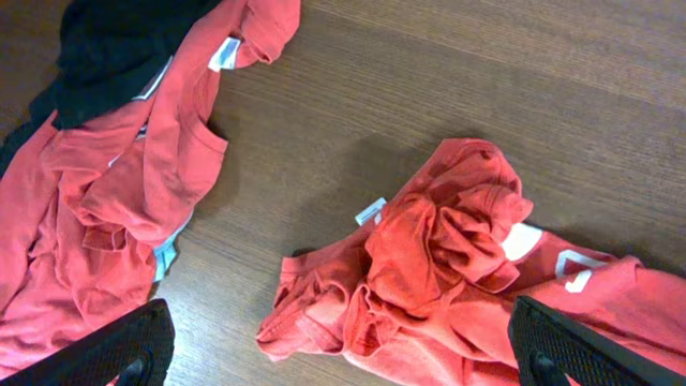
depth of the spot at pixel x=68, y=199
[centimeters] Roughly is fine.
31 cm
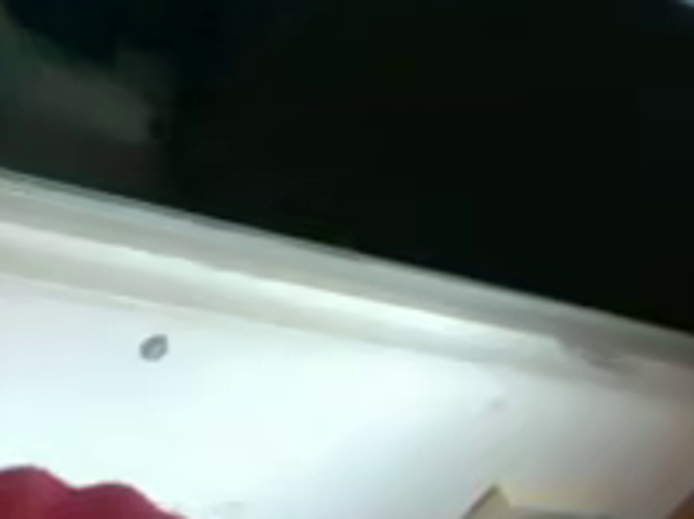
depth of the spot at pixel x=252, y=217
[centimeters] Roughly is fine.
66 cm
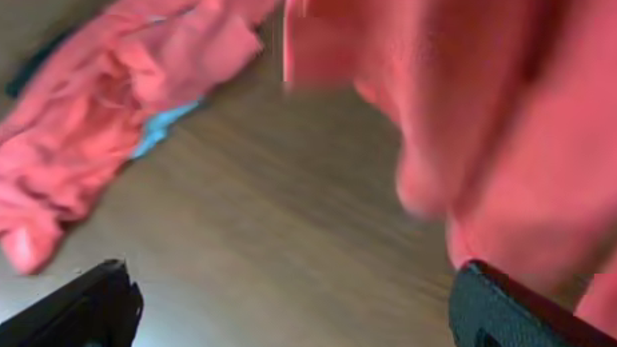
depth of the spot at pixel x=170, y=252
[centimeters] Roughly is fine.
33 cm
